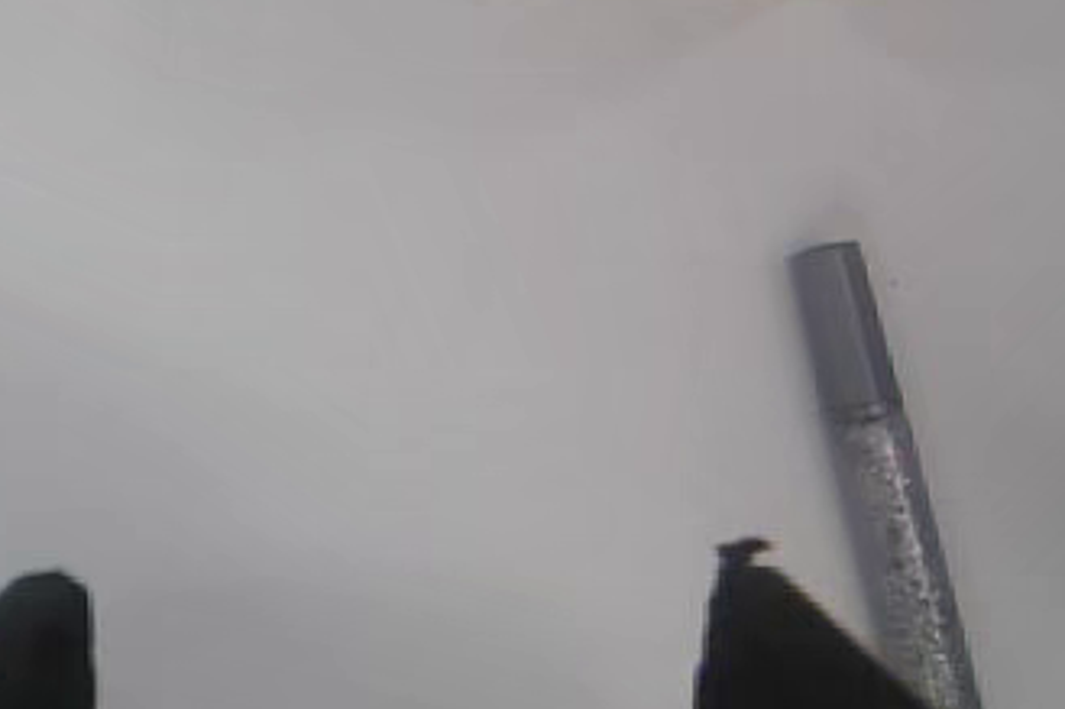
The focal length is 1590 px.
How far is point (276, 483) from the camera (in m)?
0.275
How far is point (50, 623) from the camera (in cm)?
10.7
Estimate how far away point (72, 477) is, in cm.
26.7
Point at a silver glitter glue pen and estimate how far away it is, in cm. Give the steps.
Location: (891, 519)
Opposite edges: (847, 510), (923, 491)
Size in pixels = √((923 - 847)² + (510 - 491)²) = 78 px
Real size ≈ 1.4 cm
Depth = focal length × real size / size in pixels = 1590 × 1.4 / 78 = 28.5 cm
